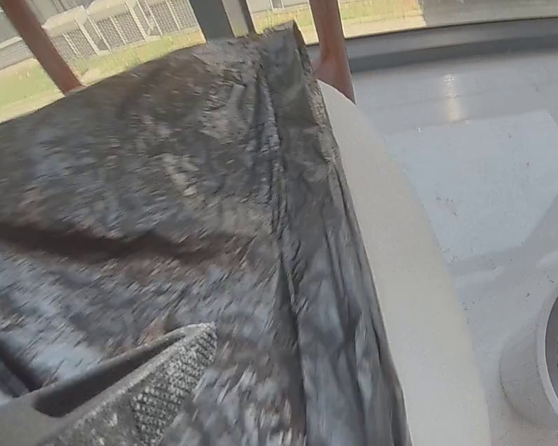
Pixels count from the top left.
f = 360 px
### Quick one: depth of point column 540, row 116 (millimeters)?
678

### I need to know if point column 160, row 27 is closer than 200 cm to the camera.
yes

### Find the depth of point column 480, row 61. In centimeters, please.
79.6

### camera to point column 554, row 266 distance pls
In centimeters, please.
54.2

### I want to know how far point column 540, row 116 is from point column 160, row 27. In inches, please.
37.4

